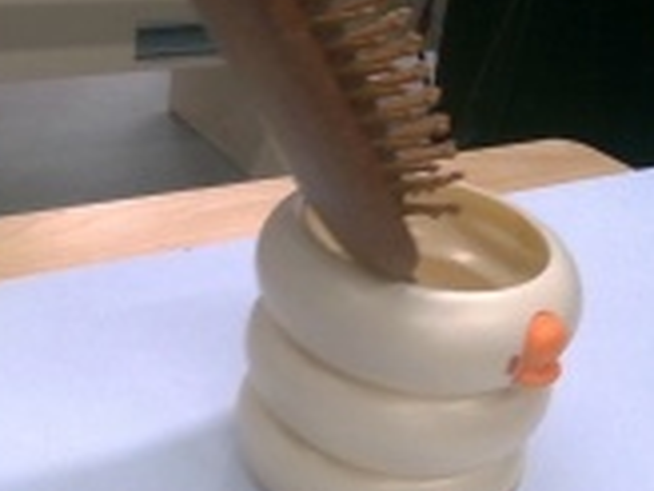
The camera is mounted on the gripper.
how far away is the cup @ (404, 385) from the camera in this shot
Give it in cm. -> I'd estimate 25.0 centimeters.
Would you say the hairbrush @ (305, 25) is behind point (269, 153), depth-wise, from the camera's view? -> No
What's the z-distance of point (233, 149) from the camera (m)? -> It's 1.983 meters away.
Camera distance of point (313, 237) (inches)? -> It's roughly 10.3 inches from the lens.
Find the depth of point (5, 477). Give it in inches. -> That's 11.1 inches.
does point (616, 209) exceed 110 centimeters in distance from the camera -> No
